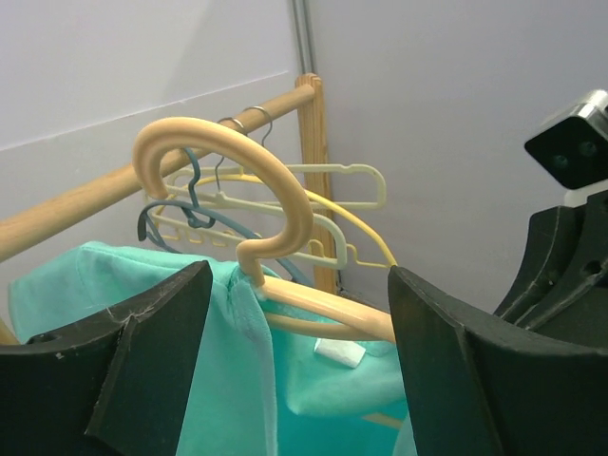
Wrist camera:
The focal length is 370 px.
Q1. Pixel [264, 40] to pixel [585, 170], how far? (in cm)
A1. I get 67.0 cm.

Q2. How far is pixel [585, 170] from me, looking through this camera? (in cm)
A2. The camera is 20.7 cm from pixel [585, 170].

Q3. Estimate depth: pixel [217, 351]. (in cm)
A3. I'd estimate 17.9 cm.

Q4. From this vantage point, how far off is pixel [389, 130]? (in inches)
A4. That's 30.0 in.

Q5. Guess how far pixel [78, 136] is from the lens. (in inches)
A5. It's about 21.3 in away.

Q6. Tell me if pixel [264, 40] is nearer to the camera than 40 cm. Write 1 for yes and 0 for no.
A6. 0

